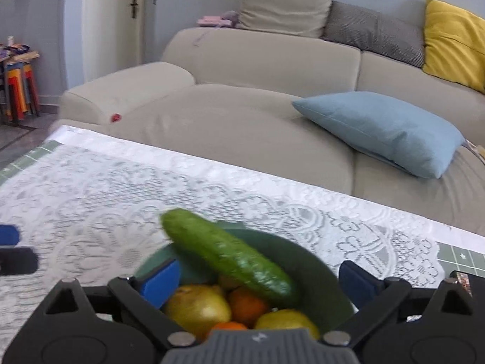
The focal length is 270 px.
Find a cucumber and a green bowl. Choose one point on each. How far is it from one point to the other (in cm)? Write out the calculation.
Cucumber: at (229, 255), depth ≈ 22.8 cm
Green bowl: at (325, 305), depth ≈ 23.2 cm
Difference across the image ≈ 10.3 cm
Depth difference = 23.2 - 22.8 = 0.4 cm
Straight-line distance = √(difference across the image² + depth difference²) = √(10.3² + 0.4²) = 10.3 cm
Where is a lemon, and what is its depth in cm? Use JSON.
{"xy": [282, 319], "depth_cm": 21.6}
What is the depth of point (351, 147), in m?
0.70
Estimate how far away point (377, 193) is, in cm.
53.5
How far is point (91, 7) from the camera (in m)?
1.57
